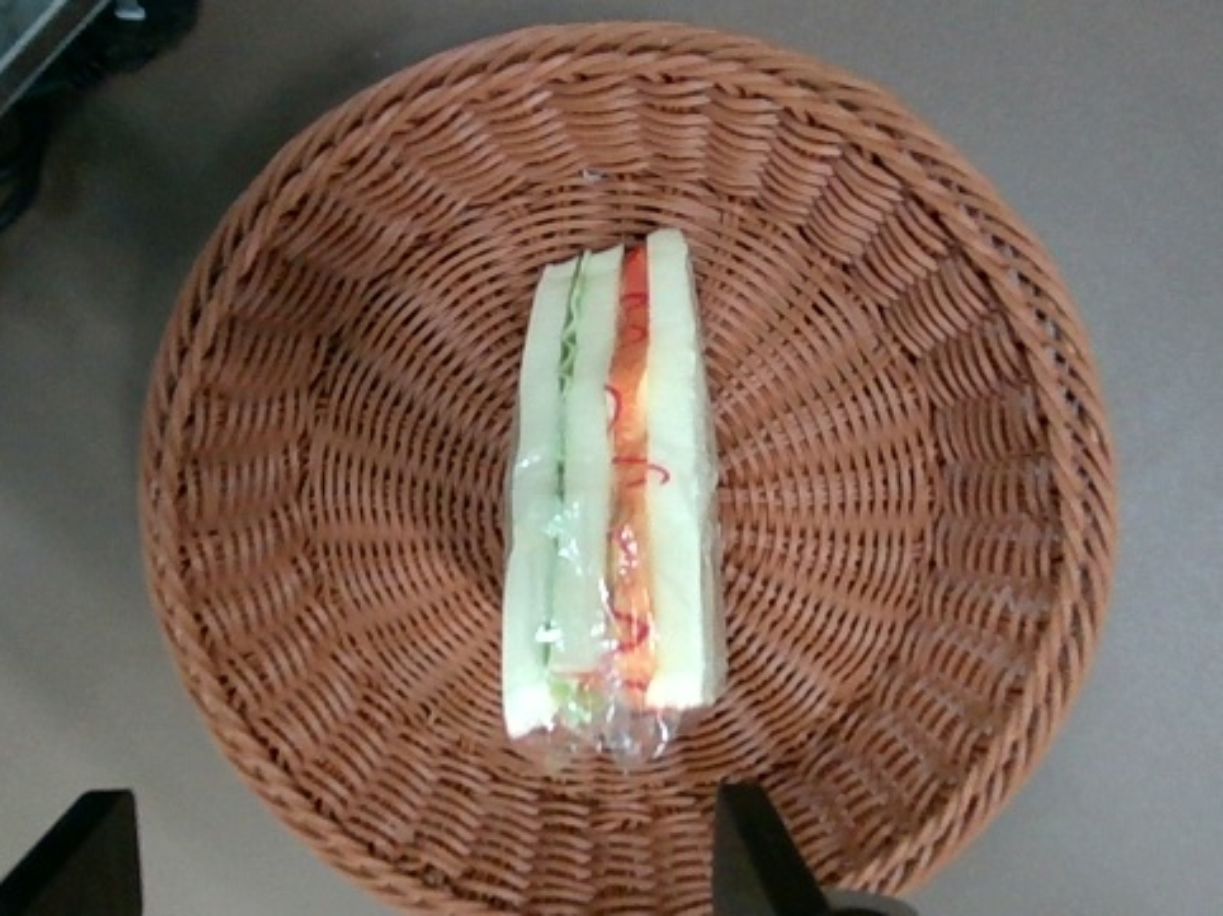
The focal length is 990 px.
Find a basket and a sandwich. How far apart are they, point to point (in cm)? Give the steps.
Basket: pixel (300, 366), depth ≈ 33.2 cm
Sandwich: pixel (617, 496), depth ≈ 24.7 cm
Offset in the image plane ≈ 11.0 cm
Depth offset = 33.2 - 24.7 = 8.5 cm
Straight-line distance = √(offset in the image plane² + depth offset²) = √(11.0² + 8.5²) = 13.9 cm
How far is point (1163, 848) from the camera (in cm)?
34.8
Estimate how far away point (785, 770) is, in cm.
34.4
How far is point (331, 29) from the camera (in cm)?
32.8
